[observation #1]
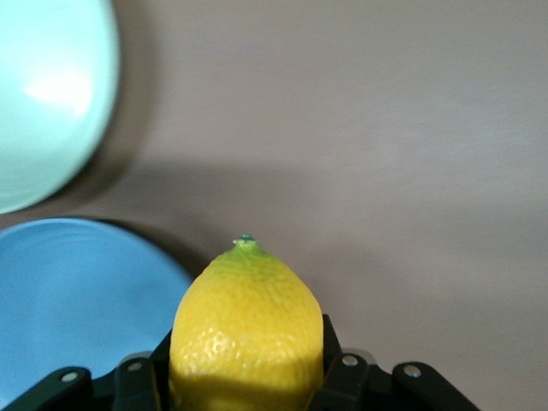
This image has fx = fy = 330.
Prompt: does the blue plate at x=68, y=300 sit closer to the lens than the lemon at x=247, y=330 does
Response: No.

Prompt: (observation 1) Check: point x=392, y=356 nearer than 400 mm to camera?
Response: Yes.

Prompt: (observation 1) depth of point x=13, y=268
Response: It's 228 mm away.

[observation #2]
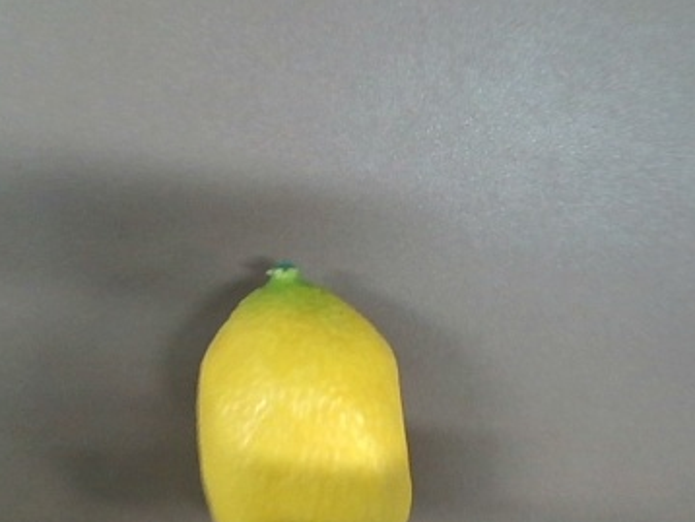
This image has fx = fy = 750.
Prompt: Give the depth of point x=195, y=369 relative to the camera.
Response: It's about 232 mm away.

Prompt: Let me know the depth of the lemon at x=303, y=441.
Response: Estimated at 179 mm.

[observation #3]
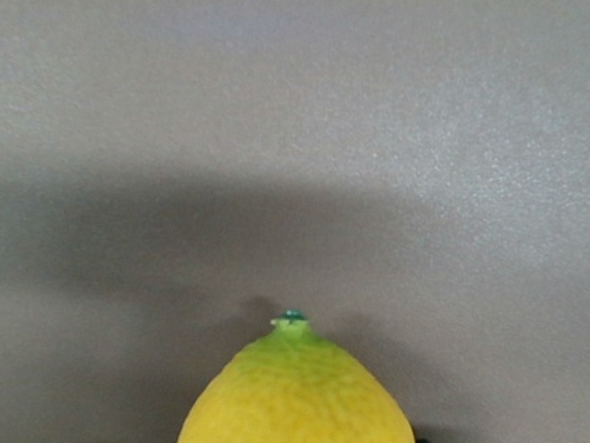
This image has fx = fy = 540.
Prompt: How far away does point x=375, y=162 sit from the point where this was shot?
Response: 143 mm, roughly.

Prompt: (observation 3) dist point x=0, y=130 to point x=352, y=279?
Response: Close to 103 mm.

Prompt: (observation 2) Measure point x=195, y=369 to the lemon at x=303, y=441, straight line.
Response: Somewhere around 65 mm.

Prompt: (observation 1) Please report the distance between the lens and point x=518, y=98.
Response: Close to 191 mm.

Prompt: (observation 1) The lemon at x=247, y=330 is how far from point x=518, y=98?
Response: Straight line: 201 mm.

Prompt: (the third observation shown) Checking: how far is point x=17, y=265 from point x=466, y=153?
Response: They're about 126 mm apart.

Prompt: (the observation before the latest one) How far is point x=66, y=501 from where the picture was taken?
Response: About 238 mm from the camera.

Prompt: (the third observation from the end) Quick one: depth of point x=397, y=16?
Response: Estimated at 192 mm.

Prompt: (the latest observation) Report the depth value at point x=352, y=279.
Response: Maybe 144 mm.

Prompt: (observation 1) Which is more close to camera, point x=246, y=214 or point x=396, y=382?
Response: Point x=396, y=382 is in front.

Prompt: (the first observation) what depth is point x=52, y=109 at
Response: That's 215 mm.

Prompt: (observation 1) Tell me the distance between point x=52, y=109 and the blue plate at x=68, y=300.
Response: Just about 130 mm.

